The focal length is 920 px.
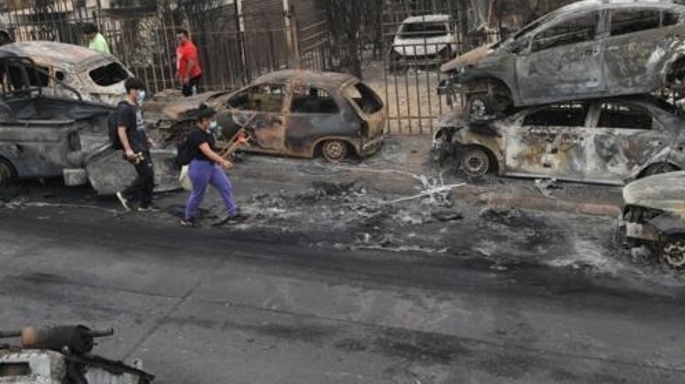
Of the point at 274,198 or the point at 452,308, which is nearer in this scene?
the point at 452,308

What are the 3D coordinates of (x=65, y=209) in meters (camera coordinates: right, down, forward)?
(-3.63, 0.23, 11.99)

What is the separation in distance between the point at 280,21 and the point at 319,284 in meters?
14.9

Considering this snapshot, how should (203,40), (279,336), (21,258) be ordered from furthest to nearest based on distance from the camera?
(203,40) → (21,258) → (279,336)

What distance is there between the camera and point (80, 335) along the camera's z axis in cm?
567

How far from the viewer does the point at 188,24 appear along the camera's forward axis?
19.1 metres

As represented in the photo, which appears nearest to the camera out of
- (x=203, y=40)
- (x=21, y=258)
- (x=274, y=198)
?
(x=21, y=258)

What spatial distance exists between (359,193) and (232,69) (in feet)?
25.8

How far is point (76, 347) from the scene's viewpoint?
564 centimetres

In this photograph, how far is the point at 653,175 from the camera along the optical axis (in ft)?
36.6

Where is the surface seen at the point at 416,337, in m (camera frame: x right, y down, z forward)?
(0.68, 1.33, 8.38)

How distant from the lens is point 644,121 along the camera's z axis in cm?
1224

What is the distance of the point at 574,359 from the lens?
7.98 m

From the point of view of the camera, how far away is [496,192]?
41.4 feet

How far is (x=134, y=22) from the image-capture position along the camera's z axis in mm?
19454

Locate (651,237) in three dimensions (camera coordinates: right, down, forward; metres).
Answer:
(3.35, 0.49, 9.96)

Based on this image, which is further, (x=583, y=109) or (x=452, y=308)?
(x=583, y=109)

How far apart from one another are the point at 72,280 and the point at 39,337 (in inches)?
167

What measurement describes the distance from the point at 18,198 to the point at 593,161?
781cm

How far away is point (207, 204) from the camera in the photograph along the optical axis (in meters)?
12.2

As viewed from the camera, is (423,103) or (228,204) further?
(423,103)

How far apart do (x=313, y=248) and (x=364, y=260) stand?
71 centimetres

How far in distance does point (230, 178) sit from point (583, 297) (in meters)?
6.02
